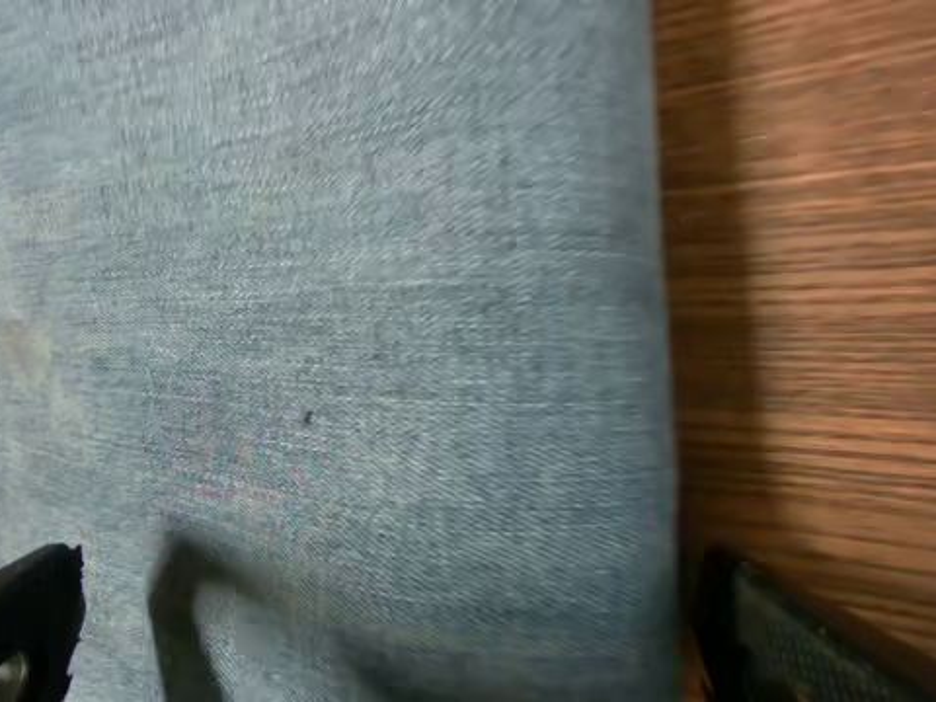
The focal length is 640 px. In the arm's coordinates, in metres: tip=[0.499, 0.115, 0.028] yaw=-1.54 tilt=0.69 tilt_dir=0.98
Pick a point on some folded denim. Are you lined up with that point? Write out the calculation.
Folded denim: pixel (295, 293)
Spot straight below the gripper: (387, 576)
Gap right in the image ≈ -0.014 m
Gap up in the image ≈ 0.041 m
Image right, in the arm's axes = (cos(yaw), sin(yaw)) = (cos(-1.54), sin(-1.54)) = (0.031, -1.000)
Image up, in the arm's axes = (-sin(yaw), cos(yaw)) = (1.000, 0.031)
Move = gap right × image right + gap up × image up = -0.014 × (0.031, -1.000) + 0.041 × (1.000, 0.031) = (0.041, 0.015) m
Target = tip + move = (0.499, 0.115) + (0.041, 0.015) = (0.540, 0.130) m
Distance to move = √(0.041² + 0.015²) = 0.044 m
Lined up (within 0.02 m)? 0.044 ≥ 0.02, so no
